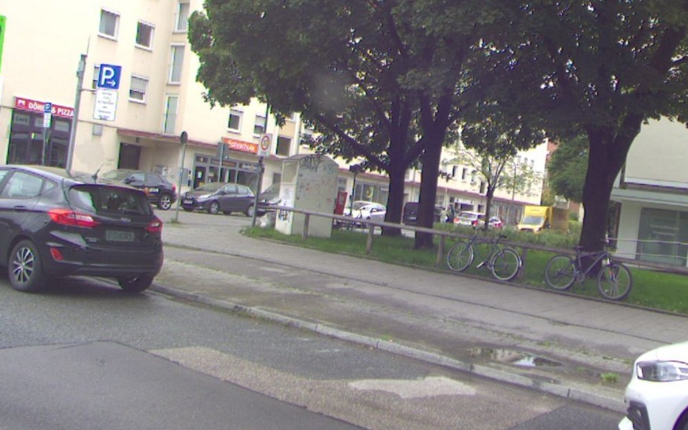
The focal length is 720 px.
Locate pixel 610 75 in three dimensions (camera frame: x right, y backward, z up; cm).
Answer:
(507, -1314, 255)

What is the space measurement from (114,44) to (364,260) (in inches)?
1059

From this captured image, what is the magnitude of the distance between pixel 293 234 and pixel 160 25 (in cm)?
2497

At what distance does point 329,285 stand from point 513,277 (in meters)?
4.37

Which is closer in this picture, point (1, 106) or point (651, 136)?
point (651, 136)

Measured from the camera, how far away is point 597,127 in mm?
14464

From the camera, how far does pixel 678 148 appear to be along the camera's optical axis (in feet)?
85.1

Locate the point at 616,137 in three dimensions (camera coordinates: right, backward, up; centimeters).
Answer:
(623, -1584, 171)

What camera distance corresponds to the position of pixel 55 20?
3571 cm

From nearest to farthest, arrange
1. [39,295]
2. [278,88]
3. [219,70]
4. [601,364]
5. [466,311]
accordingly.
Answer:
[601,364], [39,295], [466,311], [278,88], [219,70]

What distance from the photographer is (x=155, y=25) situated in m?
40.0

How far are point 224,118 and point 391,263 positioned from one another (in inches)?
1112

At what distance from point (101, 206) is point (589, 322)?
6.94m

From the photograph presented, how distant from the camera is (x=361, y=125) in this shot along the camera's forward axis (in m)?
28.7

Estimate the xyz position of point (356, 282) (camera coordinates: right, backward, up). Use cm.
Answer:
(26, -1238, -112)

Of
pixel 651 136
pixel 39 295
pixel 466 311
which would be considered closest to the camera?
pixel 39 295

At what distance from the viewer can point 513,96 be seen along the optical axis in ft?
46.8

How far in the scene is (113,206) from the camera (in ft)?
32.6

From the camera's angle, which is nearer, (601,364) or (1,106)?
(601,364)

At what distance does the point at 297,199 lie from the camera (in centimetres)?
1905

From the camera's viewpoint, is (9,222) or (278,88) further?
(278,88)

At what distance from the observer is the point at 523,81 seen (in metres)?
13.7

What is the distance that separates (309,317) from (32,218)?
11.2 ft
